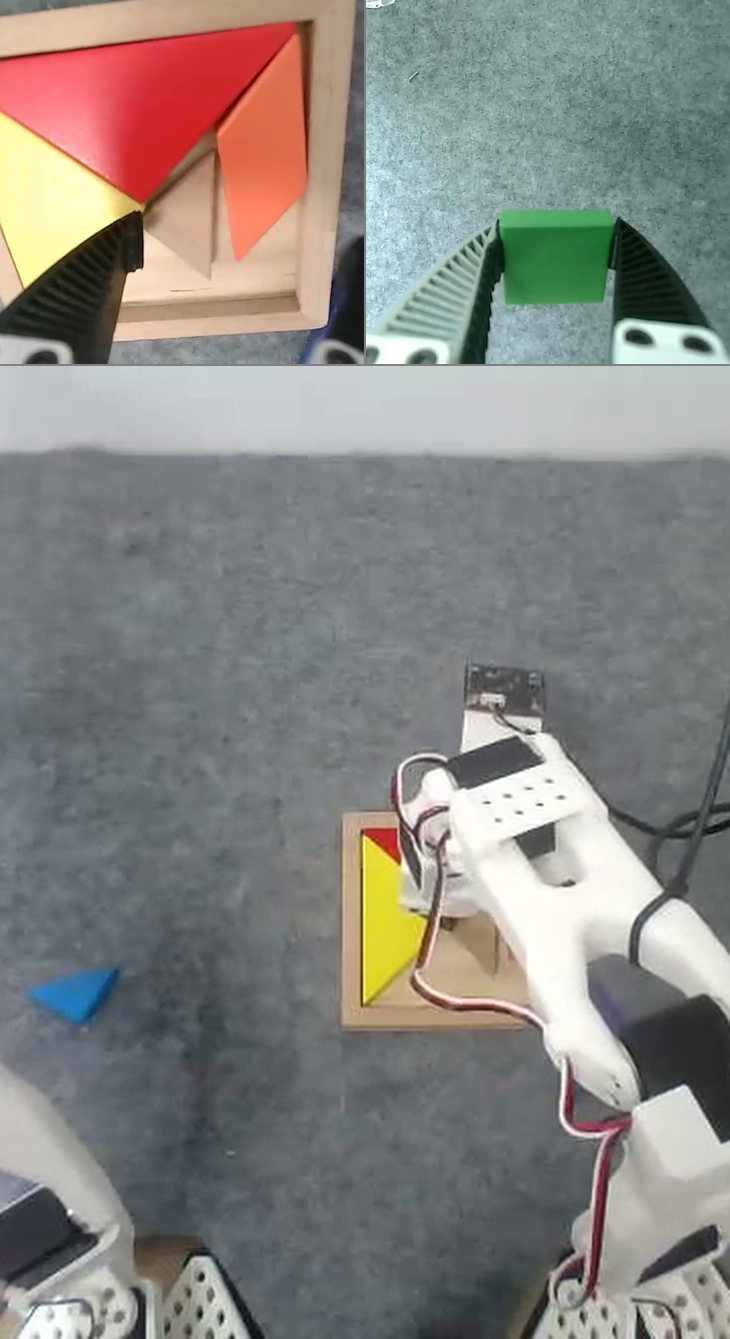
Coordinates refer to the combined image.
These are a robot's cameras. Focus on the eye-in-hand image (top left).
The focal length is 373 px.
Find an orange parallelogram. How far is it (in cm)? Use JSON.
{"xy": [264, 151], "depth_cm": 11.4}
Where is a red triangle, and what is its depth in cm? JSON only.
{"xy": [125, 108], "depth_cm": 10.8}
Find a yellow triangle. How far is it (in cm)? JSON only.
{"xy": [34, 192], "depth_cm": 12.7}
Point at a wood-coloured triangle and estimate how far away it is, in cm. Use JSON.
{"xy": [190, 217], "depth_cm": 13.0}
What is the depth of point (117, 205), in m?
0.126
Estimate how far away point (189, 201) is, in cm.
12.7
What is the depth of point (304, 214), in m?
0.130
